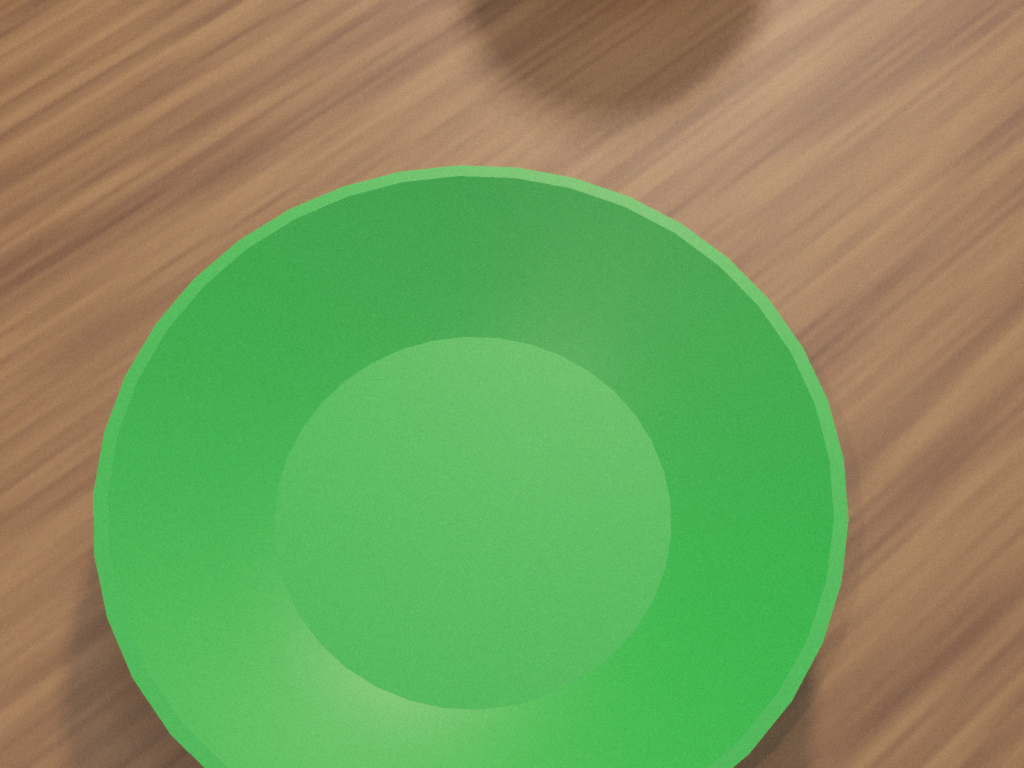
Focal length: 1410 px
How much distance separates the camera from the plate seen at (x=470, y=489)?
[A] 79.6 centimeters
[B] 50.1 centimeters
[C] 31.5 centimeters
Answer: C
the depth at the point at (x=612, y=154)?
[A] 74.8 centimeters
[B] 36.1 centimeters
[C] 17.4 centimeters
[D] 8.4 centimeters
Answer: B
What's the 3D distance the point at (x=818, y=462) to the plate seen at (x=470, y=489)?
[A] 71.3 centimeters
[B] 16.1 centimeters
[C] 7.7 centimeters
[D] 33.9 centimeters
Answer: C
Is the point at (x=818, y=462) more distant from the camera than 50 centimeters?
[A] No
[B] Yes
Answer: A
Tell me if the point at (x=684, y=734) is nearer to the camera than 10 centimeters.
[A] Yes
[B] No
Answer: B
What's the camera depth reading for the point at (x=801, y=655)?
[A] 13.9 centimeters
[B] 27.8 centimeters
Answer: B
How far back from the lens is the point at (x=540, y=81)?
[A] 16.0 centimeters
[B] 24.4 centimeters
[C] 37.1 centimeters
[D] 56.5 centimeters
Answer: C
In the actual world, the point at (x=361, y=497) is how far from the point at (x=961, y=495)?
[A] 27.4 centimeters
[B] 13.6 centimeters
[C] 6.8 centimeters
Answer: B
